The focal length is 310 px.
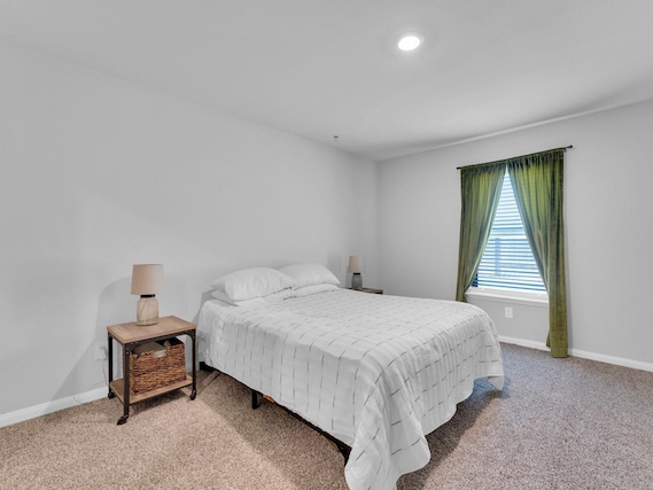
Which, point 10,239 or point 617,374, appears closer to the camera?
point 10,239

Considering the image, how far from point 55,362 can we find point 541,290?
4664mm

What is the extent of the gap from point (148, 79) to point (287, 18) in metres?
1.42

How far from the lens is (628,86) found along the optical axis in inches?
107

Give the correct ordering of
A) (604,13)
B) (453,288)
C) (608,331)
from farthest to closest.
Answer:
(453,288) > (608,331) > (604,13)

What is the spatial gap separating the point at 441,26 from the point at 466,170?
243cm

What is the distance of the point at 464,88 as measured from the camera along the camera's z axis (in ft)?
9.02

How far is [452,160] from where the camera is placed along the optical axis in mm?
4254

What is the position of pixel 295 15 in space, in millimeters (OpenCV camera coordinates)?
(-185, -1352, 1846)

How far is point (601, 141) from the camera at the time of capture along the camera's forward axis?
3227 millimetres

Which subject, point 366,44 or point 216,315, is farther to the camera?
point 216,315

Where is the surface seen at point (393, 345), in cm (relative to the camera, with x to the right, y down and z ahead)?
(36, 55, 171)

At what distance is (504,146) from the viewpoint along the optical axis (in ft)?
12.6

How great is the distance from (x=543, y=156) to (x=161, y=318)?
421 centimetres

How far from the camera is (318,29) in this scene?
1.97 metres

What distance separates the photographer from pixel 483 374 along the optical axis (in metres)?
2.43

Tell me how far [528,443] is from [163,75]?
3.64 m

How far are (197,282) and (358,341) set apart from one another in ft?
6.22

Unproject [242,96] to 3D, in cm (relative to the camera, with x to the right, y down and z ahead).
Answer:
(-77, -136, 286)

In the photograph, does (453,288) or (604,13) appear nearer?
(604,13)

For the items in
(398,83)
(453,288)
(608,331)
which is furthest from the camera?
(453,288)

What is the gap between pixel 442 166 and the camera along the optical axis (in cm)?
435

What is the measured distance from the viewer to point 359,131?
375cm
